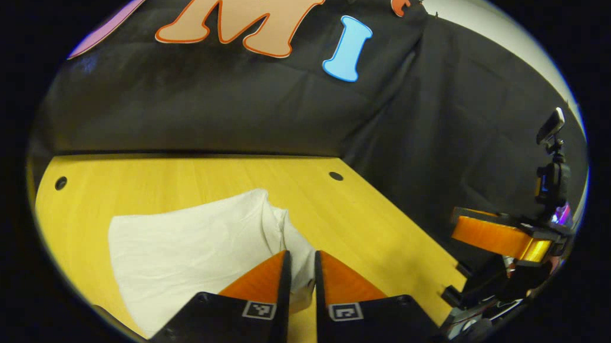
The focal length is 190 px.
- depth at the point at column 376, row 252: 0.324 meters
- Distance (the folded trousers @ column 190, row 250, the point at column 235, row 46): 0.436 meters
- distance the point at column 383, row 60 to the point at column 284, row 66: 0.377 meters
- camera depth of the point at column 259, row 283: 0.082 meters
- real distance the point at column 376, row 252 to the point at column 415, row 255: 0.106 meters
